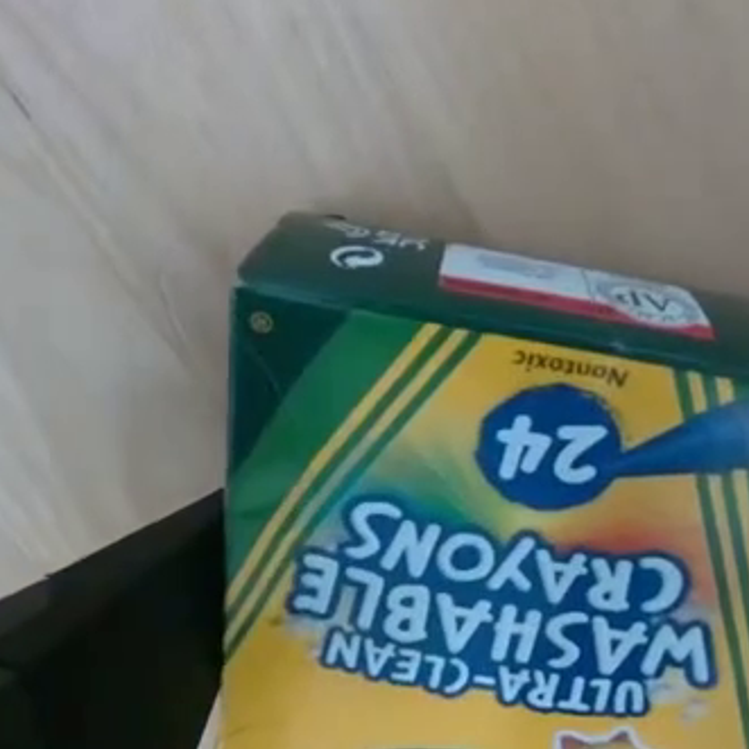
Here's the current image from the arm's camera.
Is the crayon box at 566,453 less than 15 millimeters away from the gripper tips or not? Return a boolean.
False
